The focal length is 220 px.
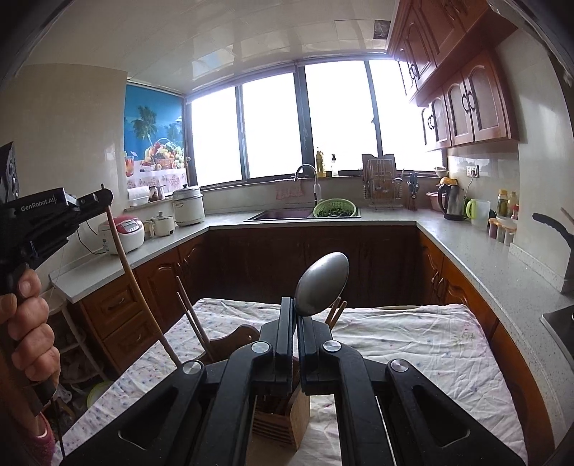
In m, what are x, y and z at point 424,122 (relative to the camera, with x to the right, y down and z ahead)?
(1.072, -1.000, 1.334)

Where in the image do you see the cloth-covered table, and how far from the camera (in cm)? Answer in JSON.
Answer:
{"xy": [413, 344], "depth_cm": 38.4}

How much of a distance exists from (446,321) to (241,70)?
101.16 inches

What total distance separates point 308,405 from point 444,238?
0.934m

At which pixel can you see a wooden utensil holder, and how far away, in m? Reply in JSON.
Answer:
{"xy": [283, 419], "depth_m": 0.179}

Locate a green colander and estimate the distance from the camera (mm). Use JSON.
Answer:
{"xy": [335, 209], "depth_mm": 1607}

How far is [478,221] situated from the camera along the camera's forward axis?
892 millimetres

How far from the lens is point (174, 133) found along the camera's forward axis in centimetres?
193.0

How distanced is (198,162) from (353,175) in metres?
1.712

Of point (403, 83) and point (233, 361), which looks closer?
point (233, 361)

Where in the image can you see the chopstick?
(131, 277)

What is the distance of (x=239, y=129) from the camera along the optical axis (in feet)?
6.627

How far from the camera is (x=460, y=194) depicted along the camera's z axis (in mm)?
1079

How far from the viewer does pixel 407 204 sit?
149.6 cm

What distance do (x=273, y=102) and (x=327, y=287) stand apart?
2.302m

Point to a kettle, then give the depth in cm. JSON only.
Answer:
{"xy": [450, 201], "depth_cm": 111.6}

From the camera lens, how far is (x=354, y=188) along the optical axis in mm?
1721

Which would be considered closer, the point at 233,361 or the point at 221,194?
the point at 233,361

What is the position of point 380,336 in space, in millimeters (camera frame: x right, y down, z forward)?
(195, 199, 432)

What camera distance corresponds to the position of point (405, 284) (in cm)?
128.7

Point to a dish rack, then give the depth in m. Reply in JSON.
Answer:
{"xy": [382, 183], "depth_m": 1.508}

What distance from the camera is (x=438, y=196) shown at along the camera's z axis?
3.795ft

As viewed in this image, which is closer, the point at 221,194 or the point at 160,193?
the point at 160,193
